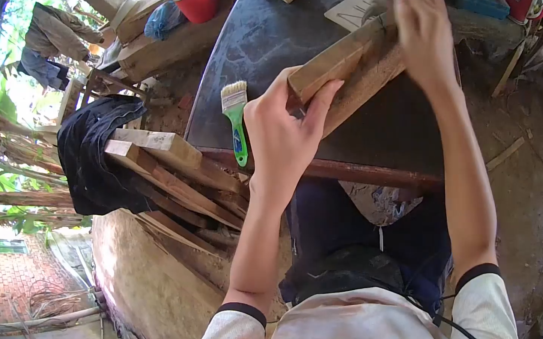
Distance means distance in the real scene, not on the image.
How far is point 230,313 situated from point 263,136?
0.890 ft

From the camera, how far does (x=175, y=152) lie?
45.6 cm

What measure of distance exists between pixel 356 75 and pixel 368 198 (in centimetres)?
90.6

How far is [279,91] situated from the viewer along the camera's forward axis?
215 mm

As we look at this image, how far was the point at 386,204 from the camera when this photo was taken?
100.5cm

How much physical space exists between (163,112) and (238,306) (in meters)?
1.64

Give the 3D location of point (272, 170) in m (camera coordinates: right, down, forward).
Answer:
(0.001, 0.001, 0.245)

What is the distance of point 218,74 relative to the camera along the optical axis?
55.0cm

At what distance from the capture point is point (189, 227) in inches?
36.03

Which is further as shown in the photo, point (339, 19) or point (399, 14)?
point (339, 19)

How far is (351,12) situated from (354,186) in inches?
31.61

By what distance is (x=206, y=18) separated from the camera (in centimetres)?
95.7

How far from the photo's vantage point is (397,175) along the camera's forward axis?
37.8 centimetres

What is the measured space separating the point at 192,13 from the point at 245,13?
52.6 cm

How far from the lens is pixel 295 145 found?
231 mm

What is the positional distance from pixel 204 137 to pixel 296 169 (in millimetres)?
342

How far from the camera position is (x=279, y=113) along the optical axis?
8.60 inches

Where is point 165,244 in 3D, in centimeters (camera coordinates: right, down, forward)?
(-68.0, 45.6, 128.7)

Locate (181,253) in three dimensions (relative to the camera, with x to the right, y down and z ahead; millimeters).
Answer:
(-573, 507, 1291)
